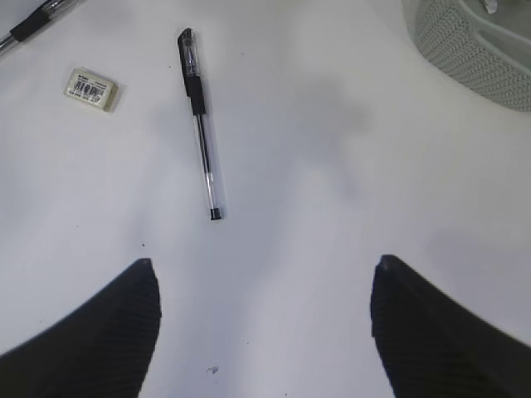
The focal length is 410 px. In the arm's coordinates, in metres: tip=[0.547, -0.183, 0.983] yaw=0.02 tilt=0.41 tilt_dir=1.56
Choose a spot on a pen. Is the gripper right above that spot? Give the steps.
Pen: at (200, 124)
Where the gripper would land: (254, 212)
Error right in the picture ≈ -0.043 m
Error up in the picture ≈ 0.070 m
Picture right, in the arm's axes = (cos(yaw), sin(yaw)) = (cos(0.02), sin(0.02)) = (1.000, 0.020)
Picture up, in the arm's axes = (-sin(yaw), cos(yaw)) = (-0.020, 1.000)
Move = error right * picture right + error up * picture up = -0.043 * (1.000, 0.020) + 0.070 * (-0.020, 1.000) = (-0.044, 0.069) m
Goal = tip + move = (0.547, -0.183) + (-0.044, 0.069) = (0.503, -0.114) m
Distance to move = sqrt((-0.044)^2 + 0.069^2) = 0.082 m
Lined up (within 0.02 m)? 0.082 >= 0.02, so no
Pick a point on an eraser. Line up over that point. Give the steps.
Eraser: at (90, 89)
Where the gripper would land: (254, 212)
Error right in the picture ≈ -0.125 m
Error up in the picture ≈ 0.096 m
Picture right, in the arm's axes = (cos(yaw), sin(yaw)) = (cos(0.02), sin(0.02)) = (1.000, 0.020)
Picture up, in the arm's axes = (-sin(yaw), cos(yaw)) = (-0.020, 1.000)
Move = error right * picture right + error up * picture up = -0.125 * (1.000, 0.020) + 0.096 * (-0.020, 1.000) = (-0.127, 0.093) m
Goal = tip + move = (0.547, -0.183) + (-0.127, 0.093) = (0.420, -0.090) m
Distance to move = sqrt((-0.127)^2 + 0.093^2) = 0.157 m
Already lined up (within 0.02 m)? 0.157 >= 0.02, so no
